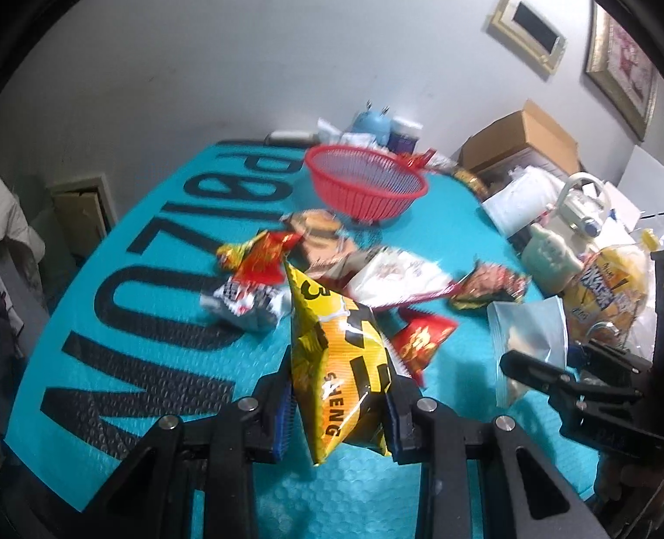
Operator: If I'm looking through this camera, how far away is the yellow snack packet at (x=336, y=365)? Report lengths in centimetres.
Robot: about 8.1 centimetres
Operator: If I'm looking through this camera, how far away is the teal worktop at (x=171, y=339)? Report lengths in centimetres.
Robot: about 18.3 centimetres
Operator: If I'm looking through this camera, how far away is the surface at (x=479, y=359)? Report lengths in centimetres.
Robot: about 21.4 centimetres
